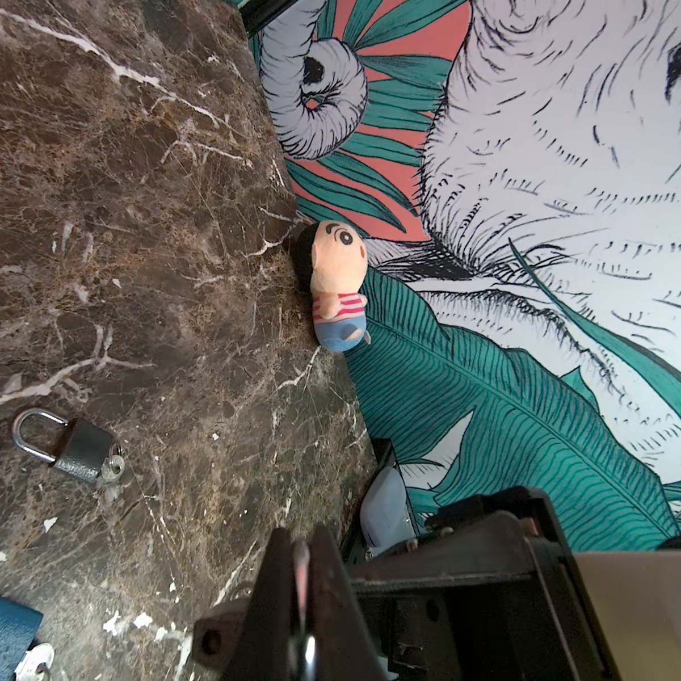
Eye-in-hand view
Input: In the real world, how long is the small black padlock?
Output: around 7.8 cm
